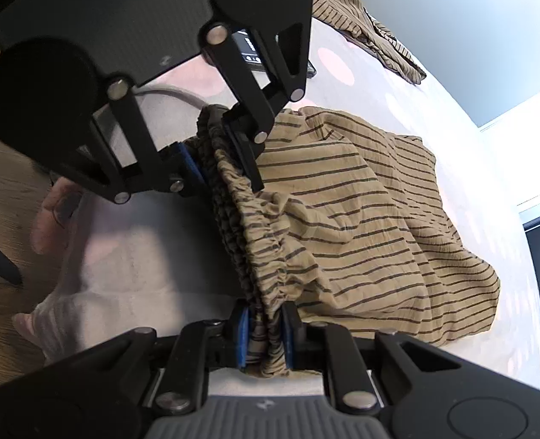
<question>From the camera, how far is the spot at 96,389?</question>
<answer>5.3 centimeters.</answer>
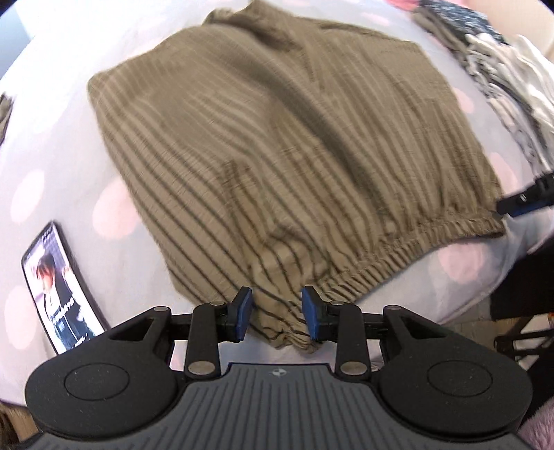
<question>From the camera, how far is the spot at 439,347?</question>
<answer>5.8 centimeters.</answer>
